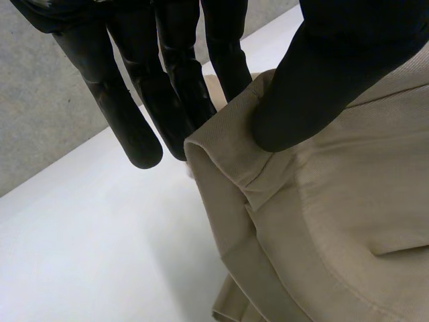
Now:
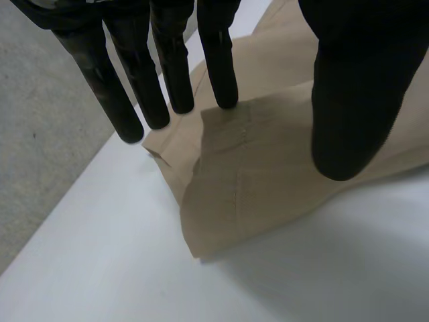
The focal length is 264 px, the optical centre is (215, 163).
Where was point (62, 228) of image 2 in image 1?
[67, 169]
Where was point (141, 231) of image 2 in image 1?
[116, 182]
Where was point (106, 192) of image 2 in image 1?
[104, 155]
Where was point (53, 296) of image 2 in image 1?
[52, 205]
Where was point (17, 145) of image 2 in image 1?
[55, 104]
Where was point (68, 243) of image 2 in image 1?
[70, 179]
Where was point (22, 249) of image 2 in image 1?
[33, 175]
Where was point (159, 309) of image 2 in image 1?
[110, 218]
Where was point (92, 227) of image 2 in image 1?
[88, 174]
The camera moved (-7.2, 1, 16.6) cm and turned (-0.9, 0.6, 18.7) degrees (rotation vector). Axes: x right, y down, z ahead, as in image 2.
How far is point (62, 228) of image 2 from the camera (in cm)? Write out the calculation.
In image 1: (67, 169)
Lens distortion: small
Without the rotation = (67, 169) rotated by (0.9, -0.6, -18.7) degrees = (73, 213)
Parallax in y = 213 − 228 = -15 px
Pixels from centre = 213 − 163 = 50 px
Depth = (focal length × move down − pixels from centre × move ahead) ÷ parallax = (264 × 1 − 50 × 16.6) ÷ (-15) = (264 − 830) ÷ (-15) = -566 ÷ (-15) = 37.7 cm
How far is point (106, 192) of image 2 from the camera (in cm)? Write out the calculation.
In image 1: (104, 155)
Lens distortion: small
Without the rotation = (104, 155) rotated by (0.9, -0.6, -18.7) degrees = (103, 187)
Parallax in y = 187 − 192 = -5 px, too small to triangulate
Estimated depth ≈ 35.3 cm
